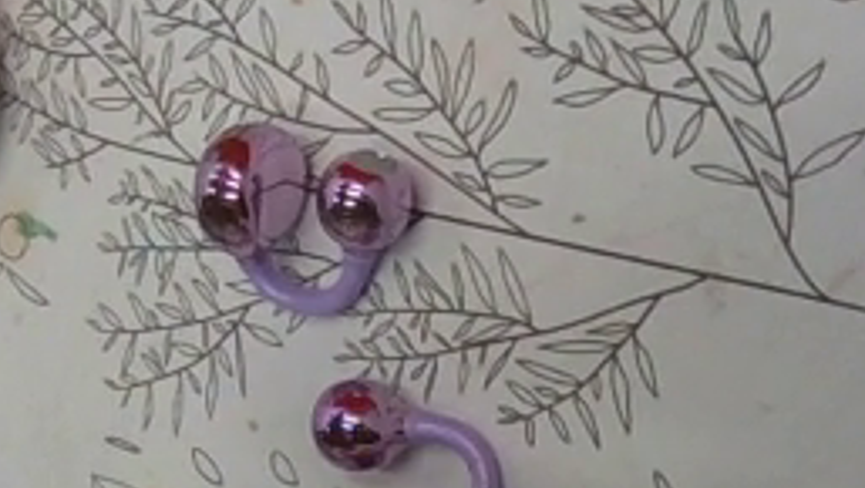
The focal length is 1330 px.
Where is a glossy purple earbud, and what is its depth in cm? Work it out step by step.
Pixel: (250, 183)
Opposite edges: (209, 148), (379, 262)
Span in the image = √((379 - 209)² + (262 - 148)²) = 205 px
True span ≈ 2.7 cm
Distance = focal length × true span / span in the image = 1330 × 2.7 / 205 = 17.5 cm
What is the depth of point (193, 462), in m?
0.208
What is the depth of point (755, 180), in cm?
14.9
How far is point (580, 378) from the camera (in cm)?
16.5
